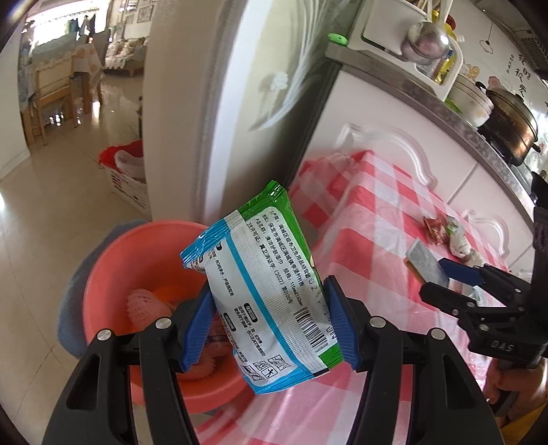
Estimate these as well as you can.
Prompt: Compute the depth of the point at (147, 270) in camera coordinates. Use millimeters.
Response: Roughly 280 mm from the viewpoint.

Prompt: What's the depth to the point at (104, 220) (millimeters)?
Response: Roughly 766 mm.

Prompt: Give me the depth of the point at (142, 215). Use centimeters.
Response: Its depth is about 84.8 cm.

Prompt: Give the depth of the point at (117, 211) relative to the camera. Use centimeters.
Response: It's about 82.1 cm away.

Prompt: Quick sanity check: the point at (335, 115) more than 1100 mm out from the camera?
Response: nope

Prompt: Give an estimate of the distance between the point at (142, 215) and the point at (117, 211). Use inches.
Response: Roughly 5.8 in.

